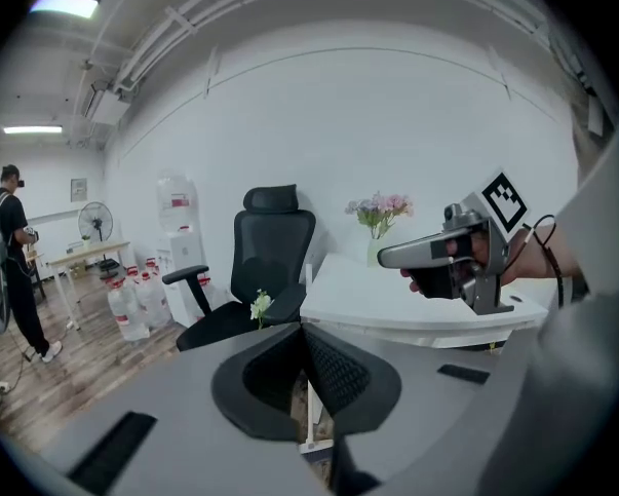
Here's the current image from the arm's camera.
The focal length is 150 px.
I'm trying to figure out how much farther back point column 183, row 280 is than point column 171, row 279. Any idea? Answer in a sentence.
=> Point column 183, row 280 is farther by 498 mm.
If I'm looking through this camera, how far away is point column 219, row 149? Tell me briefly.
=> Approximately 965 mm.
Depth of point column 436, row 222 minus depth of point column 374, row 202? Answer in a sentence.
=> The gap is 146 mm.
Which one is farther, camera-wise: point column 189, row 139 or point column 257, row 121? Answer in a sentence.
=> That's point column 189, row 139.
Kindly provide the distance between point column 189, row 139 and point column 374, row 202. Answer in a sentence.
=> They're about 1626 mm apart.
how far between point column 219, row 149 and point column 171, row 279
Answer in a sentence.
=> It comes to 1003 mm.
